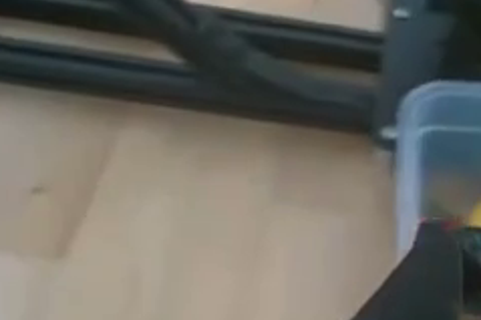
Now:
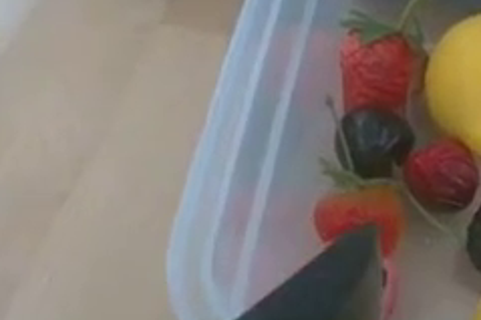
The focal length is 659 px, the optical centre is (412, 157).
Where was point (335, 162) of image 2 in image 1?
hidden
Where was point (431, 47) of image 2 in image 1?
[470, 216]
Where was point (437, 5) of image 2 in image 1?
[460, 182]
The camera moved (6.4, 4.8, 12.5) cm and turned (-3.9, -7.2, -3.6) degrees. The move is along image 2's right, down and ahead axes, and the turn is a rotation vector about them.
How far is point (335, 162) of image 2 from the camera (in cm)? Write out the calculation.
In image 1: hidden, so can't triangulate
Estimated depth: about 21.9 cm
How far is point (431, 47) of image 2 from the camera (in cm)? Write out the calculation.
In image 1: (470, 216)
Lens distortion: small
Without the rotation = (470, 216) rotated by (3.9, 7.2, 3.6) degrees = (552, 178)
Disparity in y = 178 - 47 = 131 px
Pixels from centre = 178 - 157 = 21 px
Depth = (focal length * move down - pixels from centre * move ahead) / disparity = (659 * 4.8 - 21 * 12.5) / 131 = (3163.2 - 262.5) / 131 = 2900.7 / 131 = 22.1 cm
